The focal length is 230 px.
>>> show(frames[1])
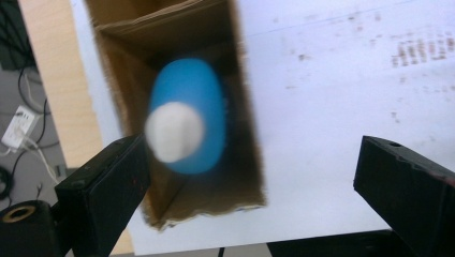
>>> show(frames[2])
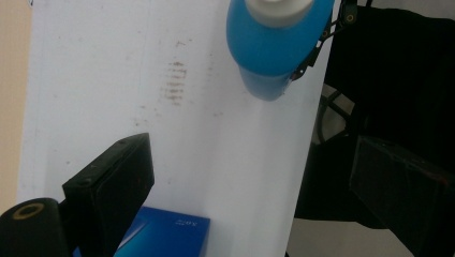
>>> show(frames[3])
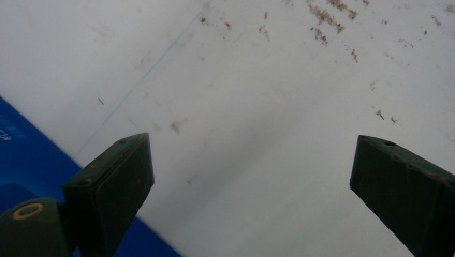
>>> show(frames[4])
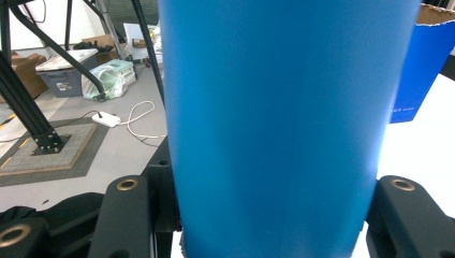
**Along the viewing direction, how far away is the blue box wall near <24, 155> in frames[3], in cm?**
15.6

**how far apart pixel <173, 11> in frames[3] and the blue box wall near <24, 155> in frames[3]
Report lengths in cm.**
14.1

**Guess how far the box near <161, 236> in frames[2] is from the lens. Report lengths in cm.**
34.5

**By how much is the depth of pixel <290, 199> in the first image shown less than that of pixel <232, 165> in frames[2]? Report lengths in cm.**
5.7

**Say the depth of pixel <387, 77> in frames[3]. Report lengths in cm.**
15.9

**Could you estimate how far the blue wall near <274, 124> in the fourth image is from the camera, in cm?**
4.8

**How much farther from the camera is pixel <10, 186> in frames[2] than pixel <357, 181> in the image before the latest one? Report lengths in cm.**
33.1

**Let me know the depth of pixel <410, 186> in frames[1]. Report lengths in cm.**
7.1

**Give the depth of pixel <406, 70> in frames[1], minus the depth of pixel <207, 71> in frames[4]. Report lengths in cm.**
25.2

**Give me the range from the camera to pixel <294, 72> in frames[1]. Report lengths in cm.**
31.0

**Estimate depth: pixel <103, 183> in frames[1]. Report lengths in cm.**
6.7

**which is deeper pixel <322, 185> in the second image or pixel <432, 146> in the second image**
pixel <322, 185> in the second image

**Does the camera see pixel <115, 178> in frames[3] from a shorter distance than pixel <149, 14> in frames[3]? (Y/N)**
Y

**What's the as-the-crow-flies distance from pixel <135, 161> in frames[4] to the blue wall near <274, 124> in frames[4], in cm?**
153.2

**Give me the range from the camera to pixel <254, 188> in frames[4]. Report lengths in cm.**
5.4

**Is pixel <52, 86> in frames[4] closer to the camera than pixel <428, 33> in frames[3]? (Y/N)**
N

